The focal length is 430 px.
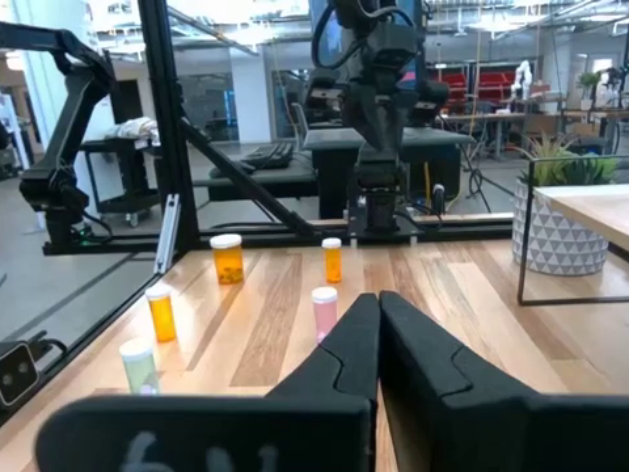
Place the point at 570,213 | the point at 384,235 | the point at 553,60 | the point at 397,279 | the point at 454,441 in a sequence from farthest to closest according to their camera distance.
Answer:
the point at 553,60 → the point at 384,235 → the point at 397,279 → the point at 570,213 → the point at 454,441

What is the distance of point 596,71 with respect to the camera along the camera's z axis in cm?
391.0

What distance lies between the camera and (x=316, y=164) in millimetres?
1152

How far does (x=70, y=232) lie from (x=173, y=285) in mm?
298

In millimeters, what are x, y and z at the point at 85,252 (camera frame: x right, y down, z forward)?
(-429, 31, 826)

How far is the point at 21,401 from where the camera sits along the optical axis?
1.315ft

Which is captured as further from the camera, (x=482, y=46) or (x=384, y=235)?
(x=482, y=46)

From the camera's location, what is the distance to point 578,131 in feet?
13.40

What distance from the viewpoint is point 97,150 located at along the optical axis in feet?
12.25

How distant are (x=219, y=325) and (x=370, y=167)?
0.37 meters

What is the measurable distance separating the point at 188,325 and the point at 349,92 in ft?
1.14

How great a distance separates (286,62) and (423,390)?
4234 mm

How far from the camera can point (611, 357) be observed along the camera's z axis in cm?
40.2

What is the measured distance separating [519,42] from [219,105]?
2.94m

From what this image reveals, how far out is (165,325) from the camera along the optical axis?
49.9 centimetres

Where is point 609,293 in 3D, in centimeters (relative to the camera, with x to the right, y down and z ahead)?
(38.3, 7.4, 52.5)

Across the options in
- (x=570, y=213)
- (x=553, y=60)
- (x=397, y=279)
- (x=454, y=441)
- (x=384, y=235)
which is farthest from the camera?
(x=553, y=60)

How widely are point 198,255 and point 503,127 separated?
4.16 metres

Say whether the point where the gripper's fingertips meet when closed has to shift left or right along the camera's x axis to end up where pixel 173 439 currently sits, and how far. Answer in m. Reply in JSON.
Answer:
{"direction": "left", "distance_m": 0.029}

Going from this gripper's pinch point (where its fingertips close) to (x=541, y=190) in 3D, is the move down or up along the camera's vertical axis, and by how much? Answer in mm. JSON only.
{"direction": "up", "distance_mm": 69}

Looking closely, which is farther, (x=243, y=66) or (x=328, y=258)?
(x=243, y=66)

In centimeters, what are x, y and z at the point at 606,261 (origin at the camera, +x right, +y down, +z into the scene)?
(44.7, 3.9, 62.1)

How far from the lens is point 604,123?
13.172 ft

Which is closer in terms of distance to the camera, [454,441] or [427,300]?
[454,441]

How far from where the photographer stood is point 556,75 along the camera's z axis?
157.15 inches

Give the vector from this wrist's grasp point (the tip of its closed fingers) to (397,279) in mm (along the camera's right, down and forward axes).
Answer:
(105, 45, 509)

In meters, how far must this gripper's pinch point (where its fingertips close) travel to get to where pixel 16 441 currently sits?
0.40
